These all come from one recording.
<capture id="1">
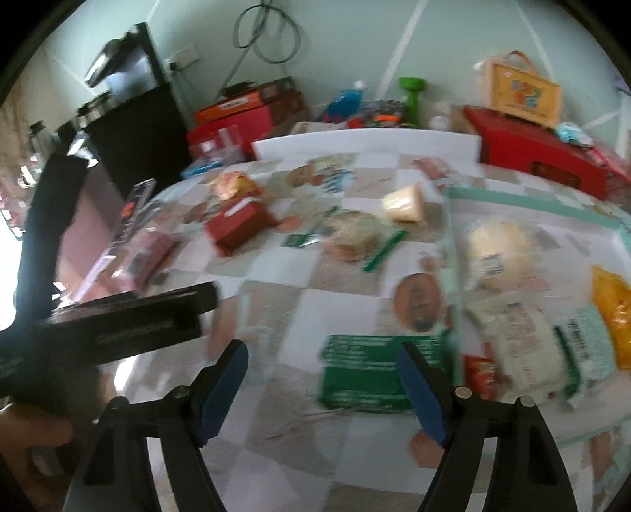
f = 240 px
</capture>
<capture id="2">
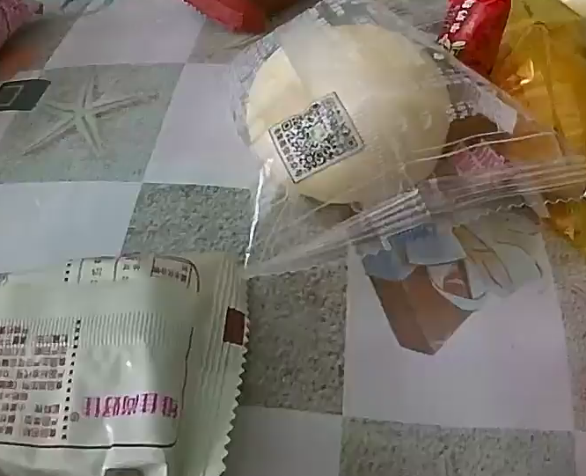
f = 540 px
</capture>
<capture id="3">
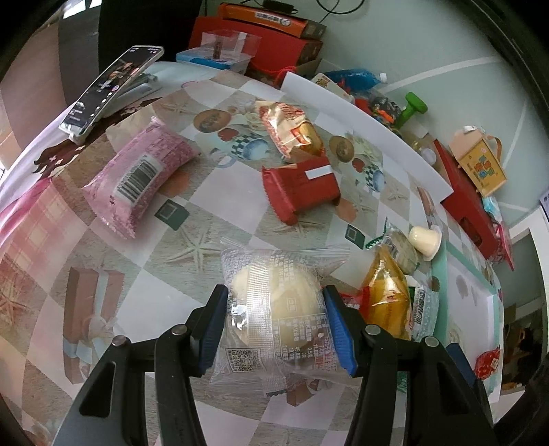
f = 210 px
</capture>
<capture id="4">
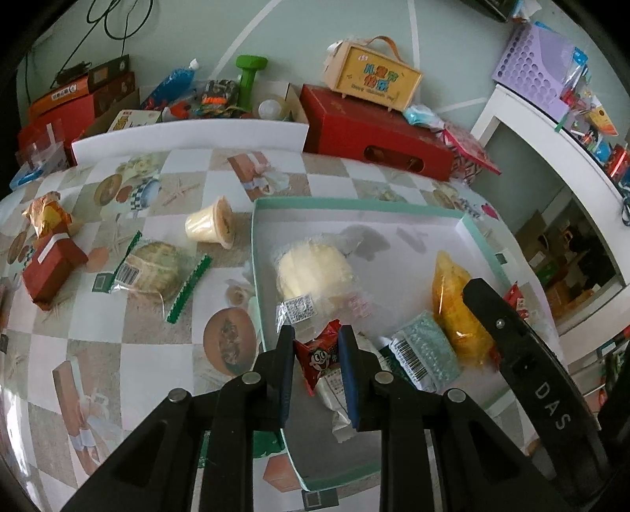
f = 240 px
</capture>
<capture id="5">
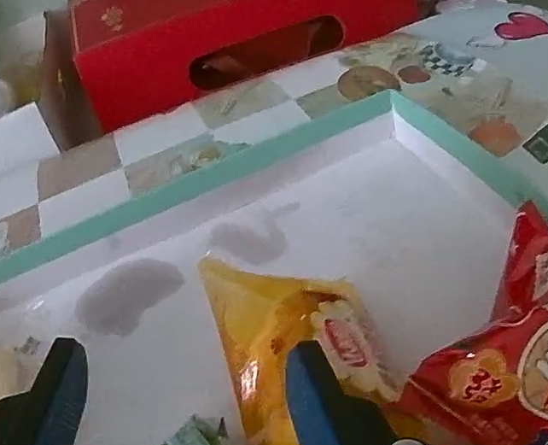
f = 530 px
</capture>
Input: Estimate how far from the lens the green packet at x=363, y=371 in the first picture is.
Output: ~121 millimetres
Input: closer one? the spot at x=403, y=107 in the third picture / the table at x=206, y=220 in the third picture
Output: The table at x=206, y=220 in the third picture
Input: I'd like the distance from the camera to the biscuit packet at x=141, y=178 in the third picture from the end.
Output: ~124 millimetres
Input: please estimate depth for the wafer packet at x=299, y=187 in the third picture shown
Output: ~169 millimetres
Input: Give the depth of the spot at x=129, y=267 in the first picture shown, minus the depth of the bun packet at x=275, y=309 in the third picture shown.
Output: 134 millimetres
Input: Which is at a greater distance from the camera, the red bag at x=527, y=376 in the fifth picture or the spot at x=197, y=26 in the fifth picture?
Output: The spot at x=197, y=26 in the fifth picture
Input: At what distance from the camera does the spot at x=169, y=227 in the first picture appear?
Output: ~321 millimetres
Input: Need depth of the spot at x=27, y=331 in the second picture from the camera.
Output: ~106 millimetres
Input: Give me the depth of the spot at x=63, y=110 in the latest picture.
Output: ~429 millimetres
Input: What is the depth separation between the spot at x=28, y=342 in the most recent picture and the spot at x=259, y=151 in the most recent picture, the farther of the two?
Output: ~36 millimetres
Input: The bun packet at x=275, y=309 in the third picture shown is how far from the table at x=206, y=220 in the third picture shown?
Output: ~96 millimetres
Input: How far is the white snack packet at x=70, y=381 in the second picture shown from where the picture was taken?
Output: ~99 millimetres
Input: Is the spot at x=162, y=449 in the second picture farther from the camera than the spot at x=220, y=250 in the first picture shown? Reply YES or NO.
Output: NO
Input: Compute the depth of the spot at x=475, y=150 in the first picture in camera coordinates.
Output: ~284 millimetres
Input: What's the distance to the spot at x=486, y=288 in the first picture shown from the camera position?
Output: ~134 millimetres
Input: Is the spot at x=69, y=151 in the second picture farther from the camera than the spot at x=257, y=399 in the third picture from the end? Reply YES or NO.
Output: YES
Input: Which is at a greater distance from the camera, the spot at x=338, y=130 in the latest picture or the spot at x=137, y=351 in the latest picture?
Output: The spot at x=338, y=130 in the latest picture
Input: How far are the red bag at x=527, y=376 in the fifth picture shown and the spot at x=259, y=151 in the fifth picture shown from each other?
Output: ~181 millimetres
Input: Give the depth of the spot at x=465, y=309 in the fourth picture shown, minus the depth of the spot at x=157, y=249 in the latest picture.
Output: -97 millimetres
